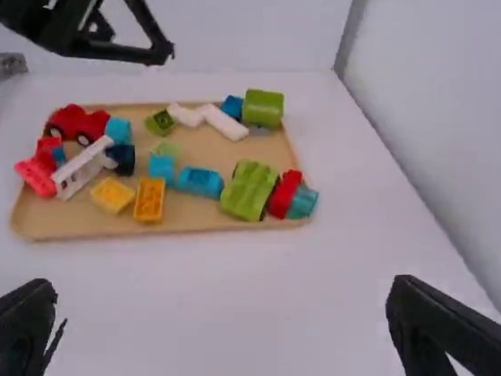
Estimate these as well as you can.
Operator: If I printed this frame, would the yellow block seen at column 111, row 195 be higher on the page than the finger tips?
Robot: Yes.
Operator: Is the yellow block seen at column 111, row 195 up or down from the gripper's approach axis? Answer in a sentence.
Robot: You'd move down.
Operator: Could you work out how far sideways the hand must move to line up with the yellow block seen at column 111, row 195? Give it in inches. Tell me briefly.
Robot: Just about 5.5 inches to the left.
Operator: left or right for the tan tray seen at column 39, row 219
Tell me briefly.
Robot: Left for the tan tray.
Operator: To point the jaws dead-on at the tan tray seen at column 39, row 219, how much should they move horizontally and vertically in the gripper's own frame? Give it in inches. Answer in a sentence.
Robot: Go 8.9 inches to the left and 6.8 inches down.
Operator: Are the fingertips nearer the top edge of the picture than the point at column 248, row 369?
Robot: Yes.
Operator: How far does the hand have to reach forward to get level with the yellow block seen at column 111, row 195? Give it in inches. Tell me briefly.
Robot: Still 12.1 inches.
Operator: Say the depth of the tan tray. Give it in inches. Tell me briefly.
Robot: Roughly 16.9 inches from the viewpoint.
